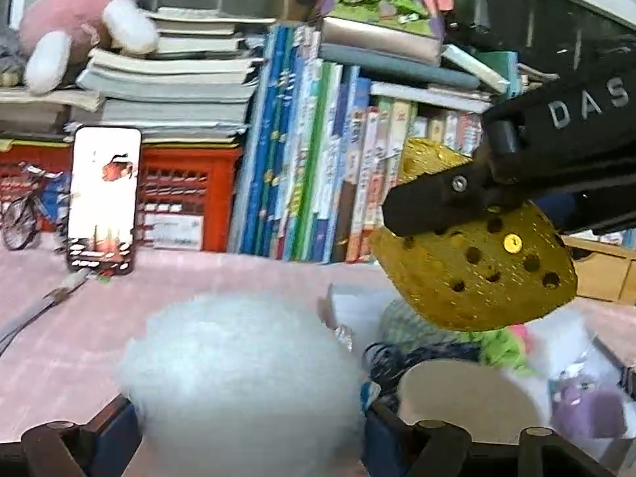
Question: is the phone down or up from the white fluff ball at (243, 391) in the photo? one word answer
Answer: up

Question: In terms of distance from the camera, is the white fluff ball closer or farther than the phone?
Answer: closer

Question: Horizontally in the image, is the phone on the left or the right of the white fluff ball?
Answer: left

